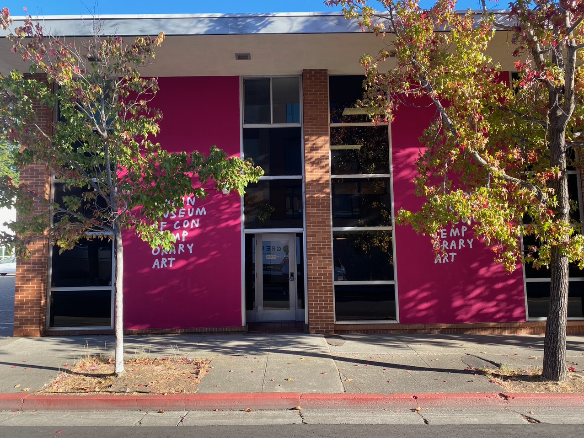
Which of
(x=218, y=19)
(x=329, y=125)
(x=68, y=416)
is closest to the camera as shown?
(x=68, y=416)

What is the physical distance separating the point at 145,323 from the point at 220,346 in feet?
6.84

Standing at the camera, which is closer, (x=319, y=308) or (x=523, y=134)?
(x=523, y=134)

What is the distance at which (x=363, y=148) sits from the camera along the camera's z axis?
32.3 feet

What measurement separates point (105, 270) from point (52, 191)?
85.0 inches

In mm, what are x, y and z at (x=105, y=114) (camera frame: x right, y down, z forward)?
(-3066, -1725, 7108)

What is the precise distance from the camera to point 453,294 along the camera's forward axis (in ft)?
30.9

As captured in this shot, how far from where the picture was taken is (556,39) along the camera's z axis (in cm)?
617

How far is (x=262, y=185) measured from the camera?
387 inches

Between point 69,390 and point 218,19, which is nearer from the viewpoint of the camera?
point 69,390

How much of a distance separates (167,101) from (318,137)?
3.53 meters

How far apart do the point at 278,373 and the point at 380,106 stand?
4529mm

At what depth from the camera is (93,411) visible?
5.60 m

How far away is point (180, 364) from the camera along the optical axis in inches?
279

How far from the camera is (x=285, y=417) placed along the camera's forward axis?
5.35 metres

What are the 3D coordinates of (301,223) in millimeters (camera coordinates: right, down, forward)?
(221, 110, 9899)

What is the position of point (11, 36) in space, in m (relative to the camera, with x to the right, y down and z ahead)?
(-4.22, -2.75, 6.50)

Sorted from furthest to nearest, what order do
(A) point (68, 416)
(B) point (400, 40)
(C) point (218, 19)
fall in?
(C) point (218, 19) → (B) point (400, 40) → (A) point (68, 416)

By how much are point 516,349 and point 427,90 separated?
5.07m

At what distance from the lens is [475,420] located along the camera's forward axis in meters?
5.19

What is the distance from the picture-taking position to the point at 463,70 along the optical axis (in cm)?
629

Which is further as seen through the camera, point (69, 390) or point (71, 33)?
point (71, 33)

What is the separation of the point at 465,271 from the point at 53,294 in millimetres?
9037
